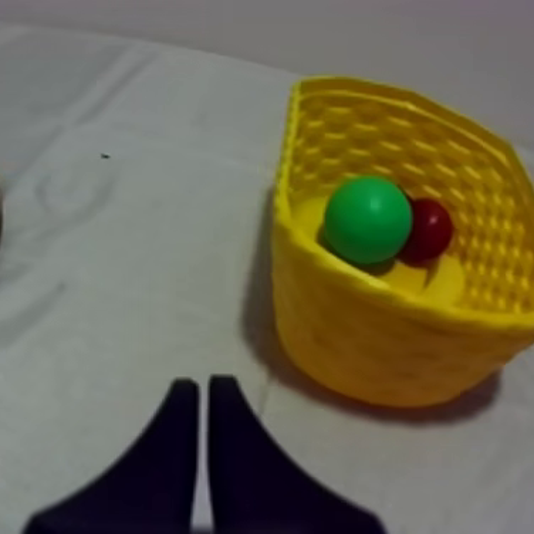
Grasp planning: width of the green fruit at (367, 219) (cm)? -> 6.1 cm.
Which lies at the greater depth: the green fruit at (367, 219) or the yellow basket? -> The green fruit.
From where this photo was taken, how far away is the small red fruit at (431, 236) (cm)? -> 39.0 cm.
